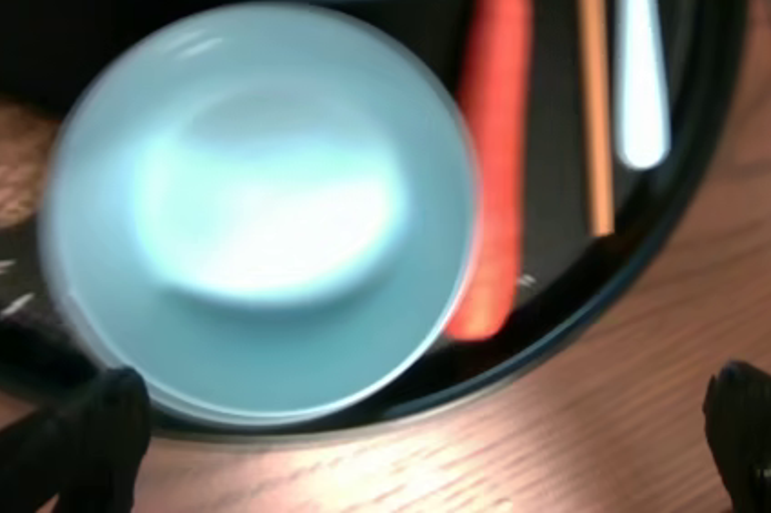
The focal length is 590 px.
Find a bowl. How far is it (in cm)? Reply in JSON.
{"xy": [257, 221], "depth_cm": 21.0}
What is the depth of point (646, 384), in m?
0.258
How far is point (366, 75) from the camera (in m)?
0.200
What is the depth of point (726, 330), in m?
0.268
